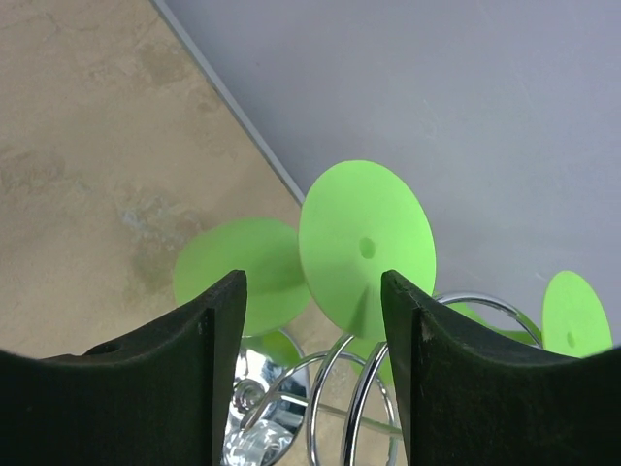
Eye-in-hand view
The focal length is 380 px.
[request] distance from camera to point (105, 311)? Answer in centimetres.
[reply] 30.6 cm.
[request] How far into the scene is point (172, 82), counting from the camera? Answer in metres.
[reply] 0.375 m.
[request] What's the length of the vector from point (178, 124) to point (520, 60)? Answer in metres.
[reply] 0.302 m.
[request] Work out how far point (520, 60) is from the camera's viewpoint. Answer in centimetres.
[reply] 28.1 cm.
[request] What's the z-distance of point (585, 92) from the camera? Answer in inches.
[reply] 10.7 in.
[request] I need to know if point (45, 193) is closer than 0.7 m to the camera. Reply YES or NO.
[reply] YES.
